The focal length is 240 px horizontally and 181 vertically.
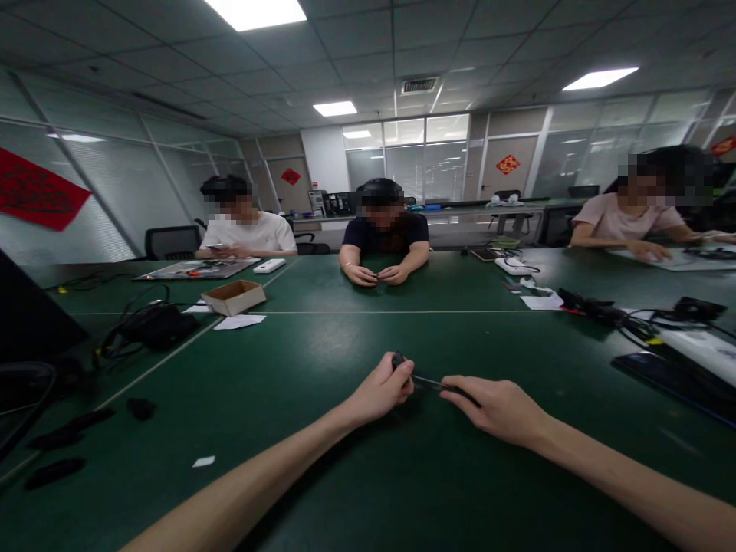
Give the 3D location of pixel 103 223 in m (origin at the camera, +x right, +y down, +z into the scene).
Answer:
(-3.370, -0.893, 3.102)

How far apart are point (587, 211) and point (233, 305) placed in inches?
62.99

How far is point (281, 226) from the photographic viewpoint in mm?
1362

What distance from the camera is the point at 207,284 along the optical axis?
910mm

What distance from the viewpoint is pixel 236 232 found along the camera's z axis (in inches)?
55.26

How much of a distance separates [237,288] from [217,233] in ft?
2.99

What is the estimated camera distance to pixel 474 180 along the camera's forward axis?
484.2cm

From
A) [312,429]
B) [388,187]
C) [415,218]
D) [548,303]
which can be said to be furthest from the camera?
[415,218]

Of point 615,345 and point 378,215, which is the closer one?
point 615,345

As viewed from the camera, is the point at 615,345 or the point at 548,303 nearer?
the point at 615,345

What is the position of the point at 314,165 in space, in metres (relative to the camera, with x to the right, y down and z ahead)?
(-1.128, -3.069, 5.043)

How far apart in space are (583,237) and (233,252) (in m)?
1.69

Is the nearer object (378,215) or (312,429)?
(312,429)

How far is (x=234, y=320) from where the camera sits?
62.9 centimetres

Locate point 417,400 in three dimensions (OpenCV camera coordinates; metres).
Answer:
(0.072, 0.242, 0.346)

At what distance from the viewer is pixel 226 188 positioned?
4.064 ft

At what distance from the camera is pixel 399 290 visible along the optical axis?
74.6cm

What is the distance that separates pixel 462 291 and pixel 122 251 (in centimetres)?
446.1

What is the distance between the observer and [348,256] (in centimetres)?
95.0

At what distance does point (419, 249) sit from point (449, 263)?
0.15 metres

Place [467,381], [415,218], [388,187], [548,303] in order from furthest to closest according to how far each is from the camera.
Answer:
1. [415,218]
2. [388,187]
3. [548,303]
4. [467,381]

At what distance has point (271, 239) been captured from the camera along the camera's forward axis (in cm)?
138.5

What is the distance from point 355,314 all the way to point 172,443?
1.351ft
